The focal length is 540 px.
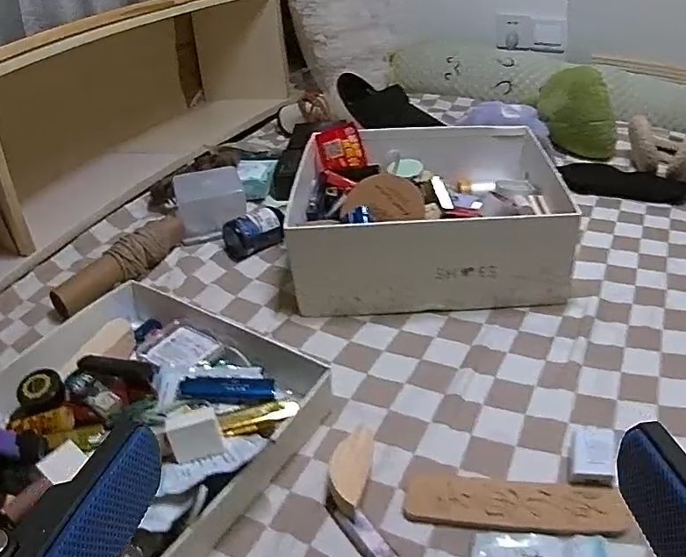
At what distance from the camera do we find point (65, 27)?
623 millimetres

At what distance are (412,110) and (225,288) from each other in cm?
53.6

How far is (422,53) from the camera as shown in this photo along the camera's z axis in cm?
120.2

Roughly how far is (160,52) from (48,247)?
2.033ft

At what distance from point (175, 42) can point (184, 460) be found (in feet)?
3.46

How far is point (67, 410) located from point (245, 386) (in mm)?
159

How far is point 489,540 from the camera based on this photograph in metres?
0.34

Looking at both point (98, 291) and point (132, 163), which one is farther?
point (132, 163)

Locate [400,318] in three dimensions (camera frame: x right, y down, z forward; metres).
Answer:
(0.062, 0.044, 0.586)

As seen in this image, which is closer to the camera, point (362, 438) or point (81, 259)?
point (362, 438)

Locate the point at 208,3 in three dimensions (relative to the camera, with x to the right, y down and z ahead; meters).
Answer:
(-0.251, -0.488, 0.864)

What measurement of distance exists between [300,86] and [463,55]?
38.6cm

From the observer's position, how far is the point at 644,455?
91mm

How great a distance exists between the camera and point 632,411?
0.42 metres

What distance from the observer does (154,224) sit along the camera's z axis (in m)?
0.68

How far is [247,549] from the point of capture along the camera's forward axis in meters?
0.35

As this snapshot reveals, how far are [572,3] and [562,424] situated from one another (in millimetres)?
1053

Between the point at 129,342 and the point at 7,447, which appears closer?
the point at 7,447

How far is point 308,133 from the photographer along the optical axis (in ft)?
3.00

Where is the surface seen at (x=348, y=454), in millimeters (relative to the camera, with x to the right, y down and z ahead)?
(3, 137, 406)

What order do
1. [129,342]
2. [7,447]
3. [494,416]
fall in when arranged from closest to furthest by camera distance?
1. [7,447]
2. [494,416]
3. [129,342]

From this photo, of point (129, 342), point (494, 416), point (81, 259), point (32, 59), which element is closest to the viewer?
point (494, 416)

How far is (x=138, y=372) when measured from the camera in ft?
1.46
